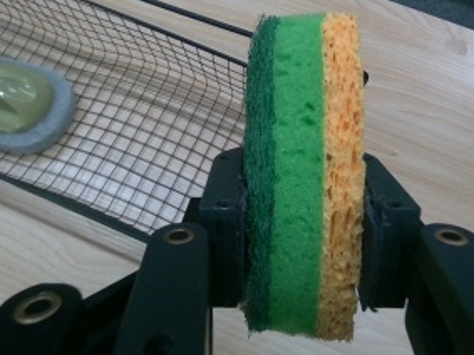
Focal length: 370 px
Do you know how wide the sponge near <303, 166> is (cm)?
2.6 cm
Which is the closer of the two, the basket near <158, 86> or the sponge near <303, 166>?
the sponge
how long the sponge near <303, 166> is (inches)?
2.9 in
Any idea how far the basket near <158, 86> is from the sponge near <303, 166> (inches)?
11.6 in
